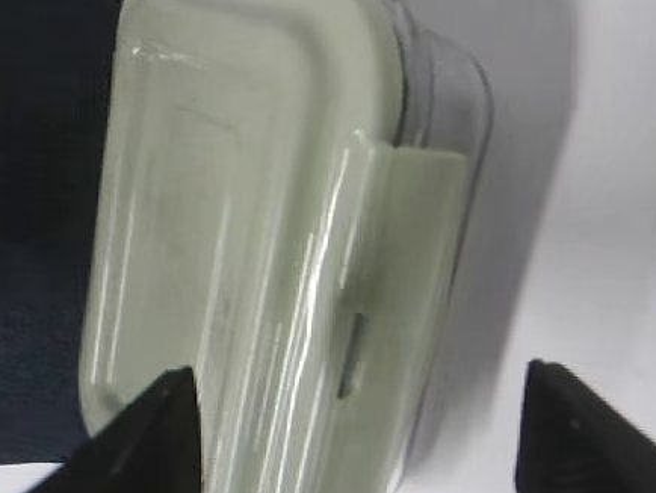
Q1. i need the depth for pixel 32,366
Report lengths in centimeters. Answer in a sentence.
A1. The z-distance from the camera to pixel 32,366 is 26.1 cm.

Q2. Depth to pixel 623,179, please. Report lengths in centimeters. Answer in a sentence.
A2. The camera depth at pixel 623,179 is 15.9 cm.

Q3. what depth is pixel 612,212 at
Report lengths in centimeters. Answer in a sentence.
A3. The depth of pixel 612,212 is 16.1 cm.

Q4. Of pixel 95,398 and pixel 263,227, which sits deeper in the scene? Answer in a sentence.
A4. Of pixel 95,398 and pixel 263,227, the camera is farther from pixel 95,398.

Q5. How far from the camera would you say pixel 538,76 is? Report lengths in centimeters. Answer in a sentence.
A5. The camera depth at pixel 538,76 is 17.5 cm.

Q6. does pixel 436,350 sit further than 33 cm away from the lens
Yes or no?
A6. No.

